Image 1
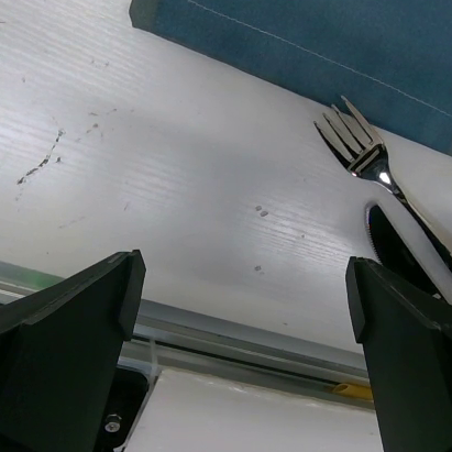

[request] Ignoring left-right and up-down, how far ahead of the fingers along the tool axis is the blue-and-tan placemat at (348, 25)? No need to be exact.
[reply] About 13 centimetres
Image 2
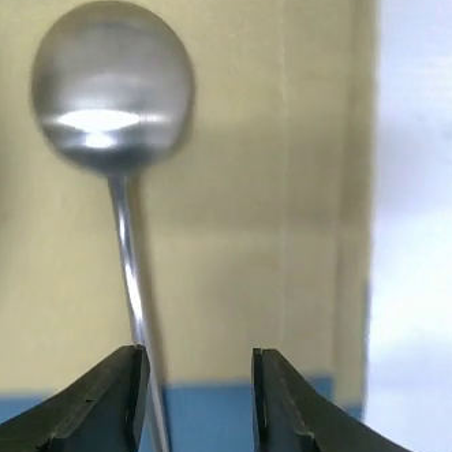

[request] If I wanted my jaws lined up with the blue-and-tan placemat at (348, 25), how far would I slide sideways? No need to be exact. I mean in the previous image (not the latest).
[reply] Right by 5 centimetres
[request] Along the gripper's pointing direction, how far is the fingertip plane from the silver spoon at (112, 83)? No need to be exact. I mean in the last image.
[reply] About 7 centimetres
